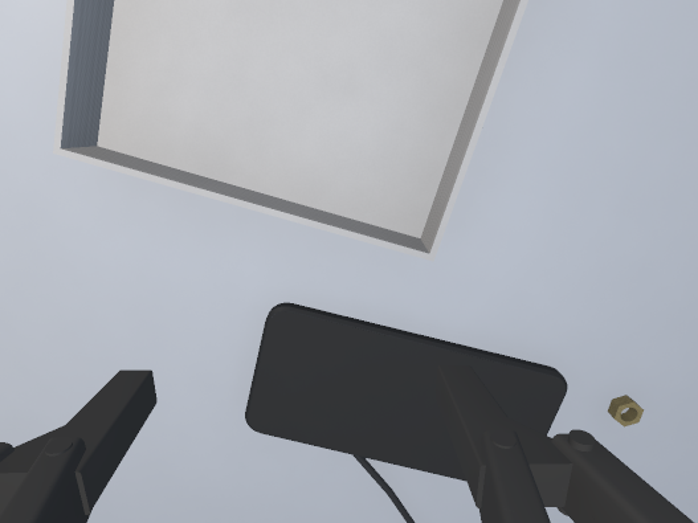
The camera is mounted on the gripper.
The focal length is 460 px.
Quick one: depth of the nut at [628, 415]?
23.8 centimeters
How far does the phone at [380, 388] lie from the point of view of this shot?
22.9 centimeters
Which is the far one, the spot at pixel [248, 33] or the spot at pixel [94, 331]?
the spot at pixel [94, 331]
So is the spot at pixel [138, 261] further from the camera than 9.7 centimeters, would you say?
yes
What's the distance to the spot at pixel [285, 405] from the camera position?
23.2 centimeters
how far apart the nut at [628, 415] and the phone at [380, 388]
12.9 centimeters
